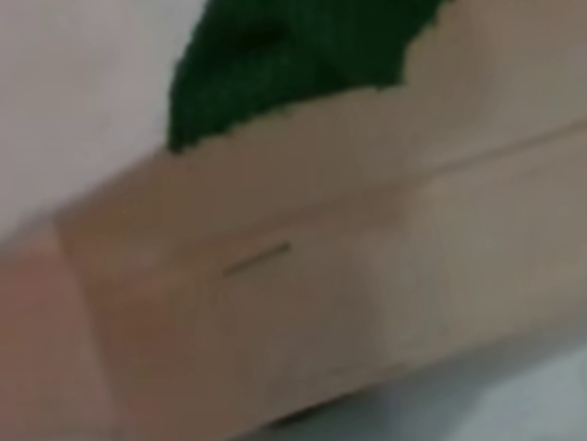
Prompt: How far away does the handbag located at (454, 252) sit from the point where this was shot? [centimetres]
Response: 21.3

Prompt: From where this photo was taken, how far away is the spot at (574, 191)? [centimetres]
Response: 21.7

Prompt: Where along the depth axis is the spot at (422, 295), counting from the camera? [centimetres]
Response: 21.0

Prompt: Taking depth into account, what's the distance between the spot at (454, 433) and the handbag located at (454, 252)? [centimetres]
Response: 2.9

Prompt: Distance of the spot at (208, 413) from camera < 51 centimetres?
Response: Yes

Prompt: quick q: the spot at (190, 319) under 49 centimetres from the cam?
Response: Yes

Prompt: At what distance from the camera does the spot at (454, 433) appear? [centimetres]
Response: 20.6

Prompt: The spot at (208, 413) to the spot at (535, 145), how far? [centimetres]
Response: 7.0

